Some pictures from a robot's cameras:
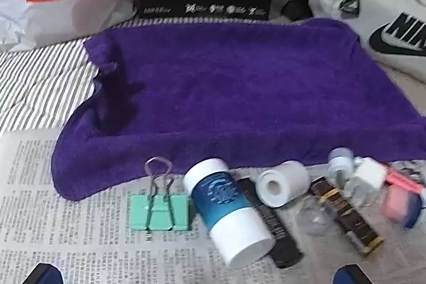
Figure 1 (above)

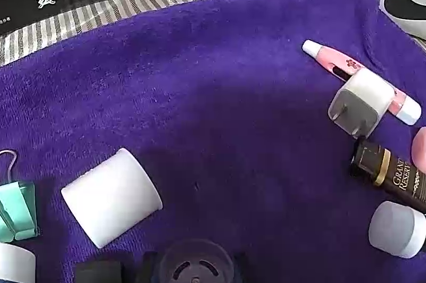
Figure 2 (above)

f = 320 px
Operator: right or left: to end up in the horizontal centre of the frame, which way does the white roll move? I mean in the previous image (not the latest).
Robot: Left.
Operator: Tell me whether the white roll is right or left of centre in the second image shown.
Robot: Left.
